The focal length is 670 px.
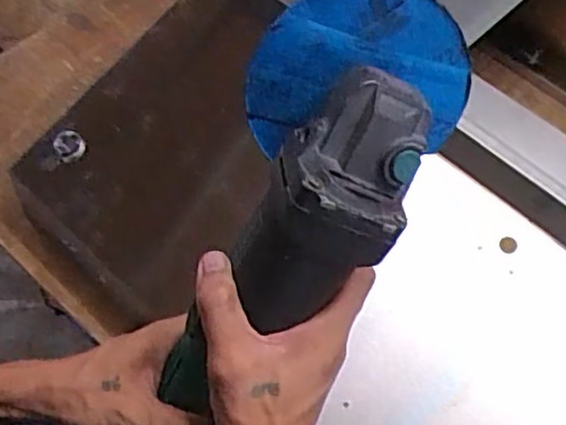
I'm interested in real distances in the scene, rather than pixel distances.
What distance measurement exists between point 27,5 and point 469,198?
4.330 feet

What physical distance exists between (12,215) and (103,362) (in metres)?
0.514

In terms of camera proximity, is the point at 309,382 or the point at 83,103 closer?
the point at 309,382

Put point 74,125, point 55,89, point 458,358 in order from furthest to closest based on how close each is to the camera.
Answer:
point 55,89, point 74,125, point 458,358

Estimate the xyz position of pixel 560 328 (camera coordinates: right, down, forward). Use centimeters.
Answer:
(27.8, 11.6, 67.6)

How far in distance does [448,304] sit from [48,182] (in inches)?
18.68

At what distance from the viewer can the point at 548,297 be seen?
2.253 ft

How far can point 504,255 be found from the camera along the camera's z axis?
2.310 ft

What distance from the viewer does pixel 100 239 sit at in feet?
2.544

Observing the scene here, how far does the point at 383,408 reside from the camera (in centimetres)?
67.6

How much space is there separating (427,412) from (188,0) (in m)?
0.565

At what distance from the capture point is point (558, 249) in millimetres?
697

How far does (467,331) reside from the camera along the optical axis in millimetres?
691

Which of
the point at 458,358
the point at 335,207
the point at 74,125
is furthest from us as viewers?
the point at 74,125

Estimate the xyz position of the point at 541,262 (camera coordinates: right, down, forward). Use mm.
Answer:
(267, 52, 697)

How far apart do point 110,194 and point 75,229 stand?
5.8cm

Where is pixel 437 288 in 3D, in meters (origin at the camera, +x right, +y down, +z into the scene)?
(0.163, 0.080, 0.710)

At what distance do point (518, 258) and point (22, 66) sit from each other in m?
0.772

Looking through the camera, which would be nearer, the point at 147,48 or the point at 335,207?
the point at 335,207

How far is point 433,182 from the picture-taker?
2.422 ft

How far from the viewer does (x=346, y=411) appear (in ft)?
2.222

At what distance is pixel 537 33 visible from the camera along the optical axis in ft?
3.598

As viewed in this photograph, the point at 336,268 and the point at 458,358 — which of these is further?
the point at 458,358
